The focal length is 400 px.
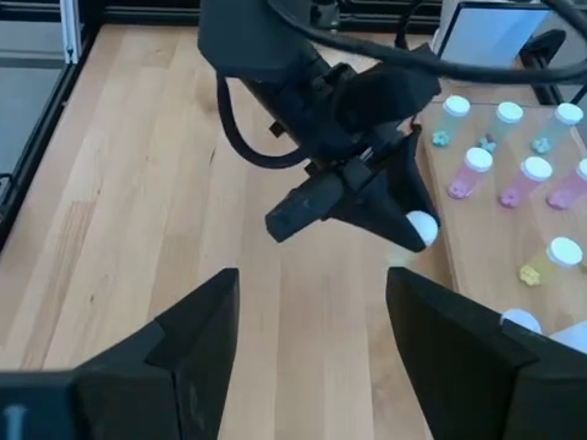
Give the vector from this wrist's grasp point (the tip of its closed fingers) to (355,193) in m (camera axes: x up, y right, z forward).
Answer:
(0.035, 0.036, 0.163)

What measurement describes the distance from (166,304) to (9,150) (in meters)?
1.501

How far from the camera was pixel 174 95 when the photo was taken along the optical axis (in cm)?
59.3

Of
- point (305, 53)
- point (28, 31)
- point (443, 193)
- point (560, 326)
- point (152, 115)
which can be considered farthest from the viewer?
point (28, 31)

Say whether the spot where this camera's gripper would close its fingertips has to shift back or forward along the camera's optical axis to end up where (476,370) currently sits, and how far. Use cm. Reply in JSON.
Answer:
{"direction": "back", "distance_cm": 4.2}

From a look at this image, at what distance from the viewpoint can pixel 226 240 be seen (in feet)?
1.545

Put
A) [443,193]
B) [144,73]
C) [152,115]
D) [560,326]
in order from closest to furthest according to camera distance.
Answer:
1. [560,326]
2. [443,193]
3. [152,115]
4. [144,73]

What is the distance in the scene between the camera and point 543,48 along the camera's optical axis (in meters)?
0.653

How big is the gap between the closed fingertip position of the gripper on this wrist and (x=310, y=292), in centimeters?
33.8

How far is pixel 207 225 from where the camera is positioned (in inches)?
18.88

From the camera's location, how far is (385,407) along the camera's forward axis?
1.263 feet

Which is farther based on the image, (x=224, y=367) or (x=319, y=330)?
(x=319, y=330)

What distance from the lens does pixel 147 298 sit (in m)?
0.429

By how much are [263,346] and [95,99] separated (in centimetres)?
44.9

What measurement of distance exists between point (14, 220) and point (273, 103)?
0.393m

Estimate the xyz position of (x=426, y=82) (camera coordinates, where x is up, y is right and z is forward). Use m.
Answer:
(0.085, 0.082, 0.246)

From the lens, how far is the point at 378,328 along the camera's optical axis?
0.425 m

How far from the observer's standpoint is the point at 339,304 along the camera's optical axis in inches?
17.17

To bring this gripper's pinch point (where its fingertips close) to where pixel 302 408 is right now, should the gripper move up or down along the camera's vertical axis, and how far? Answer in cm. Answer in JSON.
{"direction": "down", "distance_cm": 16.4}

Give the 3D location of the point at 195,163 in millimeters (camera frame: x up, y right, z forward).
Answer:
(77, -133, 528)

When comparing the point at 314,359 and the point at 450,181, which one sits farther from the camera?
the point at 450,181

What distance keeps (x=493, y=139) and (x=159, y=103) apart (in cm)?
46.1

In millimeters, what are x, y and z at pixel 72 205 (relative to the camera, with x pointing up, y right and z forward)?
(18, -280, 486)

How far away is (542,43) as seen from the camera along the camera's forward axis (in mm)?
648

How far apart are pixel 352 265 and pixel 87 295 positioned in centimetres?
30.0

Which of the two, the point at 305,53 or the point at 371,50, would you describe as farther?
the point at 305,53

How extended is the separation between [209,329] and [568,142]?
1.894ft
